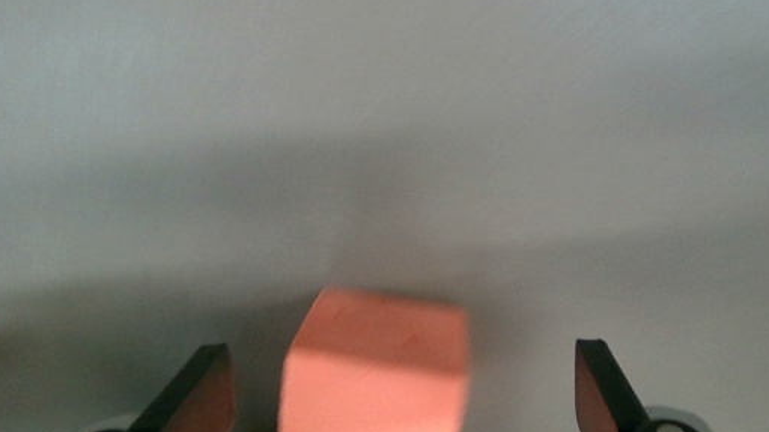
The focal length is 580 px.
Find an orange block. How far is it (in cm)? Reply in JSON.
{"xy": [376, 363], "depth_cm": 19.5}
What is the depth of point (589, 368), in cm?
13.4
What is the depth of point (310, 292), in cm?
25.3
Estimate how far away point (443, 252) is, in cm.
25.0
